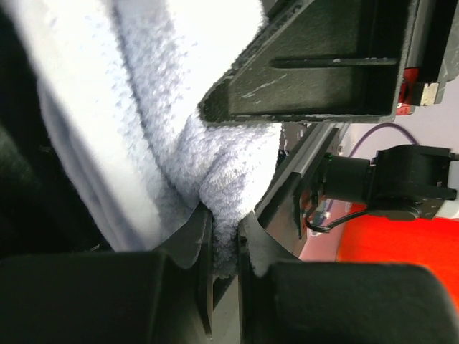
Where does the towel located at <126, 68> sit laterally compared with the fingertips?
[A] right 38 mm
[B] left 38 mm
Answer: [B] left 38 mm
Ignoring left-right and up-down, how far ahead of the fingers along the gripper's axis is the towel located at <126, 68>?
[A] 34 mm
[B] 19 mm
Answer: [B] 19 mm
